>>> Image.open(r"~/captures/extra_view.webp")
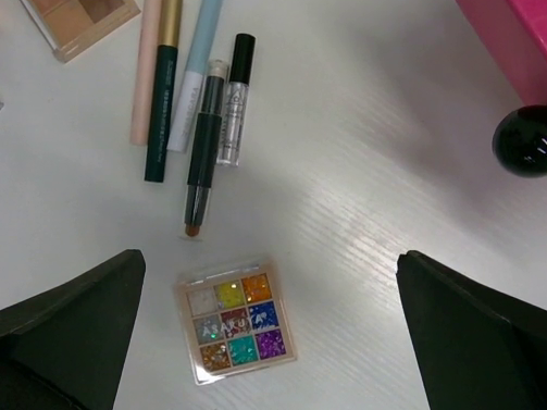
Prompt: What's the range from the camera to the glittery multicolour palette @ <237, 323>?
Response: 28.9 centimetres

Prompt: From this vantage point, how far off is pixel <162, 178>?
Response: 29.0 centimetres

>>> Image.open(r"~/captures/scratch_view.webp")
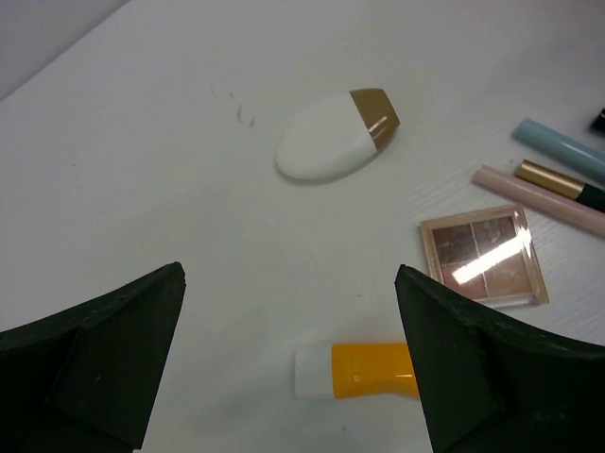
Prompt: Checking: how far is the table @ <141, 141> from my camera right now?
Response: 36.6 centimetres

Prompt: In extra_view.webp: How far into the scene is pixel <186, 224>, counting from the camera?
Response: 28.6 centimetres

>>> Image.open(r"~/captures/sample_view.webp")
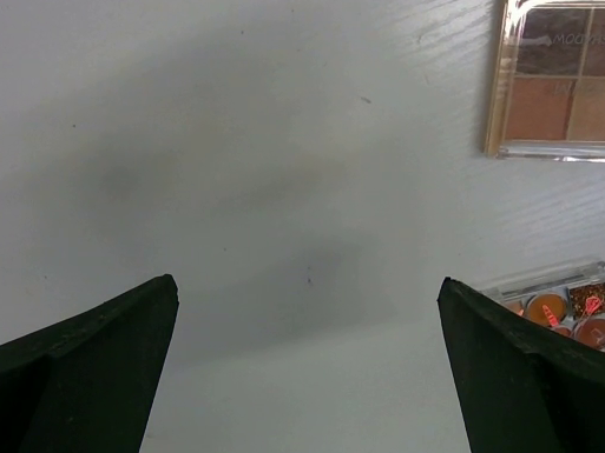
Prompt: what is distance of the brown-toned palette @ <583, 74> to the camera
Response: 18.1 centimetres

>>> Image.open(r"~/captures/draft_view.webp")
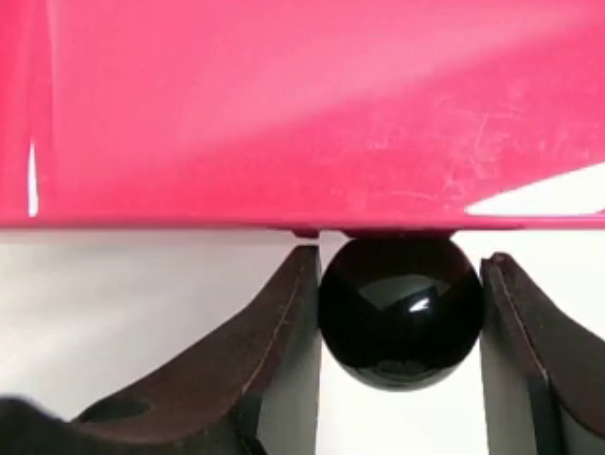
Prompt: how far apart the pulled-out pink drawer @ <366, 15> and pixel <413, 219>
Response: 5.5 centimetres

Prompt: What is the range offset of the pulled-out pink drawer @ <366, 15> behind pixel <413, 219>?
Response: 3.2 centimetres

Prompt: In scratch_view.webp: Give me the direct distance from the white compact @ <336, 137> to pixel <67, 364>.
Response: 23.8 centimetres

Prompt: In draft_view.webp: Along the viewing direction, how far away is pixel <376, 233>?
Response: 13.5 centimetres

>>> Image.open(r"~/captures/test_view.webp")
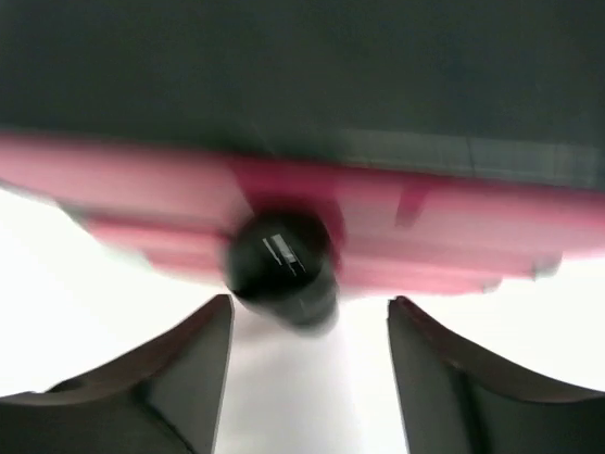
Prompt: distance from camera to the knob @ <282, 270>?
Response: 10.6 centimetres

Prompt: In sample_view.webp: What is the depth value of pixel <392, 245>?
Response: 22.2 centimetres

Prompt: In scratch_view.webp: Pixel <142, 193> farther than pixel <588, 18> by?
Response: 8.4 centimetres

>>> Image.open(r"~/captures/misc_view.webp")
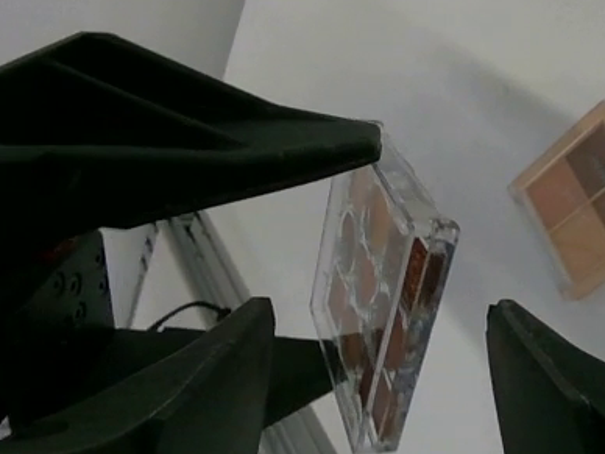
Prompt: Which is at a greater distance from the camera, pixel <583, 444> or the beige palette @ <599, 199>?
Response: the beige palette @ <599, 199>

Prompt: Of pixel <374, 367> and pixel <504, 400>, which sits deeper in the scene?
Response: pixel <374, 367>

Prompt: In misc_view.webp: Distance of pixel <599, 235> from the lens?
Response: 26.1 centimetres

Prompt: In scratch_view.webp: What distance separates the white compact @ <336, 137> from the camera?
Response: 28.2 centimetres

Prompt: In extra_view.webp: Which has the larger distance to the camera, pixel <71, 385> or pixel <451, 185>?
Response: pixel <451, 185>

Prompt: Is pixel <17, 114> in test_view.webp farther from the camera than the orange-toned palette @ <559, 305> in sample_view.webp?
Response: no

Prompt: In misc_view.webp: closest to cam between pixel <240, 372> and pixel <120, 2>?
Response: pixel <240, 372>

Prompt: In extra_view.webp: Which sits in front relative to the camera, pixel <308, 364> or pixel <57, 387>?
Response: pixel <57, 387>

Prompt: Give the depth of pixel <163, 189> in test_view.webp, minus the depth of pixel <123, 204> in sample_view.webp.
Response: -11.3 centimetres

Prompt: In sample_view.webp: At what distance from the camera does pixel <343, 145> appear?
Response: 20.7 centimetres

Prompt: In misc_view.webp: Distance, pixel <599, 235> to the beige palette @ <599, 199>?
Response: 1.6 centimetres

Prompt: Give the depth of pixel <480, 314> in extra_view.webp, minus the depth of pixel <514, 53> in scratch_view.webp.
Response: -18.7 centimetres

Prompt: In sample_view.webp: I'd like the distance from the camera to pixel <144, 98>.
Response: 21.0 centimetres

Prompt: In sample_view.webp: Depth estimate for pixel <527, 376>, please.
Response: 8.2 centimetres

